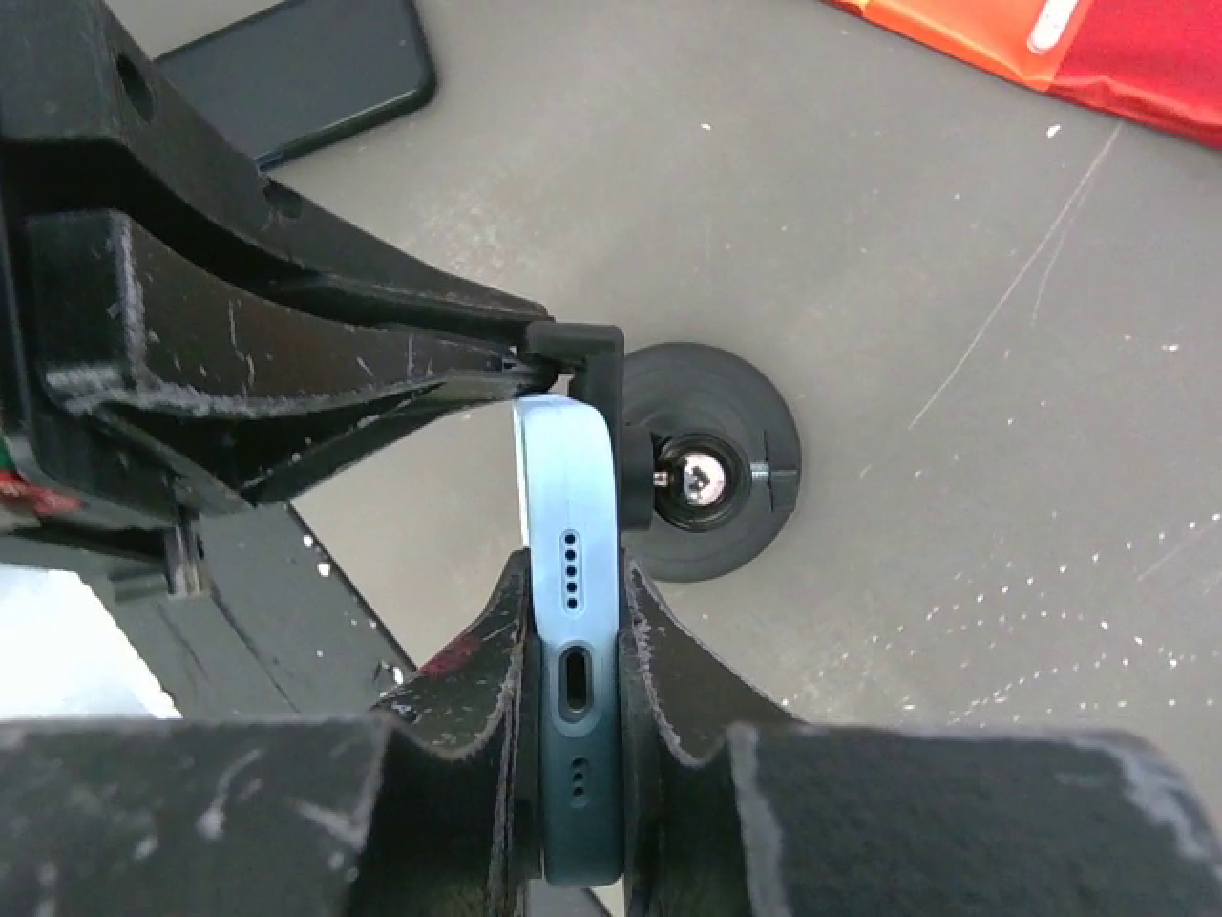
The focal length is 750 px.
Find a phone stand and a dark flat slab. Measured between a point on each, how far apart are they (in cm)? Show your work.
Phone stand: at (736, 545), depth ≈ 35.4 cm
Dark flat slab: at (287, 77), depth ≈ 38.1 cm
Difference across the image ≈ 32.7 cm
Depth difference = 38.1 − 35.4 = 2.7 cm
Total distance = √(difference across the image² + depth difference²) = √(32.7² + 2.7²) = 32.8 cm
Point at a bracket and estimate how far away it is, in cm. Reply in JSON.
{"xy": [583, 348], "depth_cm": 17.1}
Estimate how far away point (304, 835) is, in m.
0.031
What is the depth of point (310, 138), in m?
0.381
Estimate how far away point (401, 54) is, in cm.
37.3
